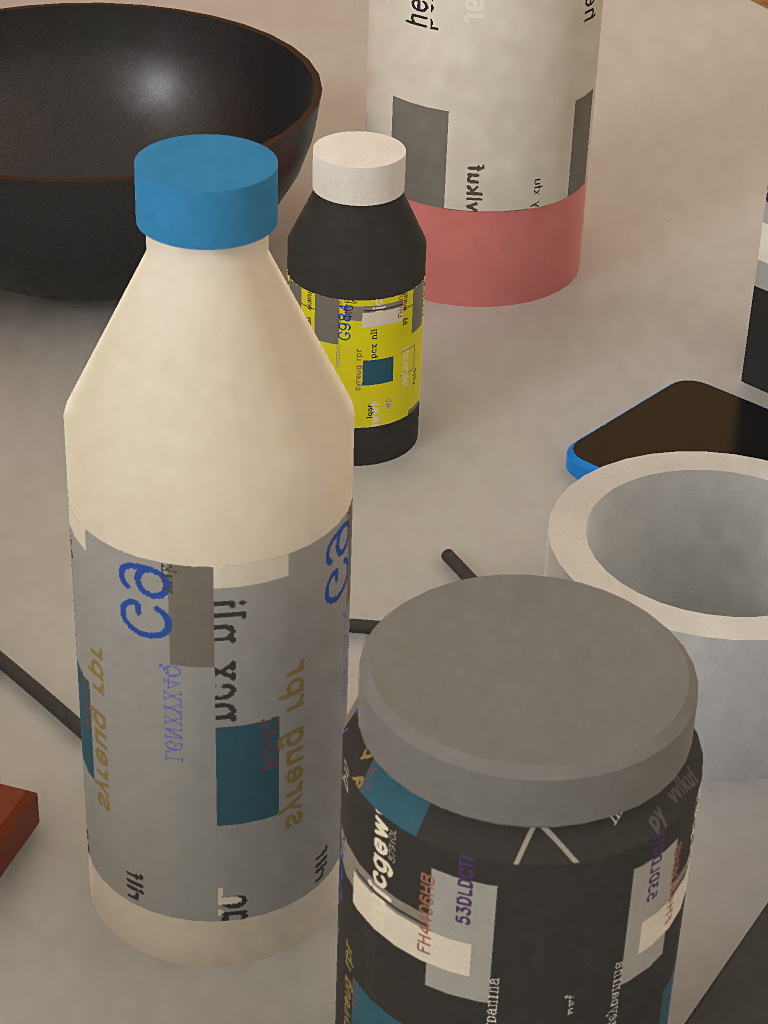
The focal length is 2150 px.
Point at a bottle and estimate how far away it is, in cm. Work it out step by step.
Position in the image: (364, 284)
Edge pixels: (357, 131), (357, 465)
Size in pixels = 465 − 131 = 334 px
Actual size ≈ 11.2 cm
Depth = focal length × actual size / size in pixels = 2150 × 11.2 / 334 = 72.1 cm
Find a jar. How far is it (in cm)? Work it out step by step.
Position in the image: (516, 809)
Edge pixels: (341, 796), (697, 806)
Size in pixels = √((697 − 341)² + (806 − 796)²) = 356 px
Actual size ≈ 7.1 cm
Depth = focal length × actual size / size in pixels = 2150 × 7.1 / 356 = 42.9 cm
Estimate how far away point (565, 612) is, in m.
0.437
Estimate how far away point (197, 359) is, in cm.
45.1
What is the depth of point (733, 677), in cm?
57.5
